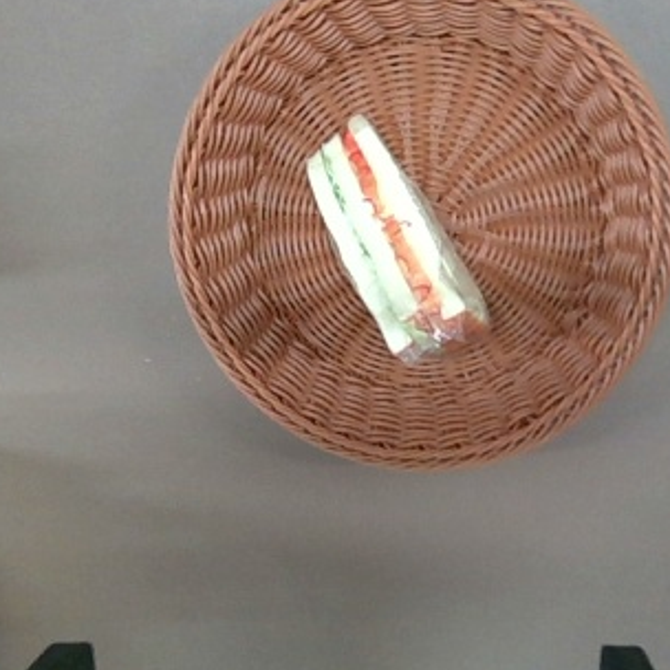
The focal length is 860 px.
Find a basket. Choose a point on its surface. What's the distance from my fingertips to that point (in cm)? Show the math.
Where the fingertips would meet: at (354, 657), depth ~ 16.3 cm
Basket: at (512, 109), depth ~ 50.7 cm
Ahead = object depth - fingertip depth = 50.7 - 16.3 = 34.4 cm
Right of the fingertips ~ 6.8 cm
Down from the fingertips ~ -21.6 cm
Distance = sqrt(ahead**2 + right**2 + down**2) = sqrt(34.4**2 + 6.8**2 + (-21.6)**2) = 41.2 cm
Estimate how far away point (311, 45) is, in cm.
48.5
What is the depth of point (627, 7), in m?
0.501
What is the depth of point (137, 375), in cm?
58.5
